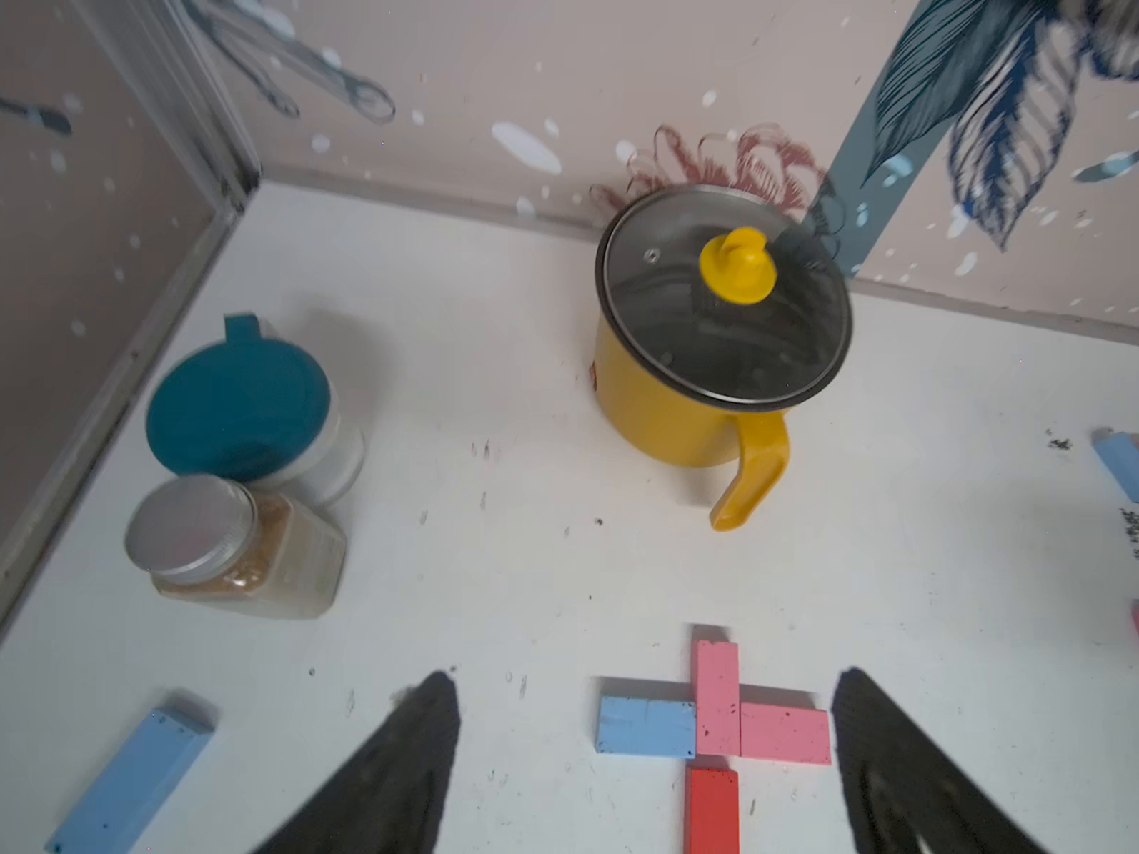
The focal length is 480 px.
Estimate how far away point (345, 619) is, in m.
0.298
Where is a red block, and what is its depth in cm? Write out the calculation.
Location: (711, 812)
Edge pixels: (684, 811), (739, 811)
Span in the image = 739 - 684 = 55 px
Real span ~ 3.3 cm
Distance = focal length * real span / span in the image = 480 * 3.3 / 55 = 28.8 cm
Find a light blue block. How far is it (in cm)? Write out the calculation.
Location: (647, 727)
Edge pixels: (596, 723), (695, 730)
Span in the image = sqrt((695 - 596)**2 + (730 - 723)**2) = 99 px
Real span ~ 6.1 cm
Distance = focal length * real span / span in the image = 480 * 6.1 / 99 = 29.6 cm
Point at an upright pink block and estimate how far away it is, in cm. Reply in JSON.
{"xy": [717, 699], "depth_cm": 30.6}
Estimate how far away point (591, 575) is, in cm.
33.7
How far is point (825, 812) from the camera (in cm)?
30.4
